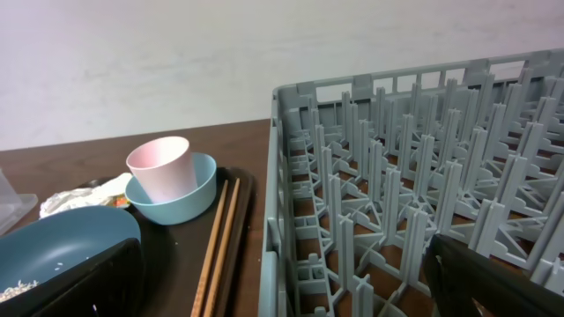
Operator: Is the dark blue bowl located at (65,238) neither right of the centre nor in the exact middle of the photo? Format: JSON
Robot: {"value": "yes"}
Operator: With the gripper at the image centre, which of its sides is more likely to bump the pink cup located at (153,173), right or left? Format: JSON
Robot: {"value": "left"}
